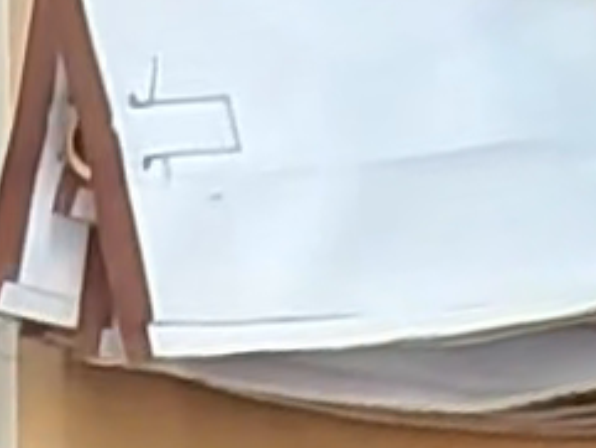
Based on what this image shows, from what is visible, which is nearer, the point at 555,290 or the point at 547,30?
the point at 555,290

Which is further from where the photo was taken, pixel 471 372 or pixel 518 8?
pixel 518 8

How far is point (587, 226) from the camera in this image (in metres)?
0.41

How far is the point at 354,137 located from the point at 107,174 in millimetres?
61

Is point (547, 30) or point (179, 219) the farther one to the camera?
point (547, 30)

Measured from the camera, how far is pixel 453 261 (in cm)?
40.0

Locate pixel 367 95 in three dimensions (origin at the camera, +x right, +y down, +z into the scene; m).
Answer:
(0.017, -0.032, 0.421)

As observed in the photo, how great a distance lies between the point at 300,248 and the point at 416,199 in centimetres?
3.3

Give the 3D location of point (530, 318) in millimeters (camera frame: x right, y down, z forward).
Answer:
(55, 22, 398)

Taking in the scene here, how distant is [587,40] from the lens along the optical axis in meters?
0.46

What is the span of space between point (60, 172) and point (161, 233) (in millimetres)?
42

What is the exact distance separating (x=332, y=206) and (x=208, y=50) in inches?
2.05

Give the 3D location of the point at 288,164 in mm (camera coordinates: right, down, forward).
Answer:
(-2, -14, 402)

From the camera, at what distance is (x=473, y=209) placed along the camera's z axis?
1.344 feet

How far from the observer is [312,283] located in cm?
39.1

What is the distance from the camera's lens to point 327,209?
39.9cm

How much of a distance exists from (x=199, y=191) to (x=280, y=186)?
20 mm

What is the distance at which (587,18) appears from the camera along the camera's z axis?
0.46 metres

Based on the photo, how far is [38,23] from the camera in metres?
0.44

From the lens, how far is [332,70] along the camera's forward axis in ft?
1.38

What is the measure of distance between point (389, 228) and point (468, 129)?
3.8 centimetres
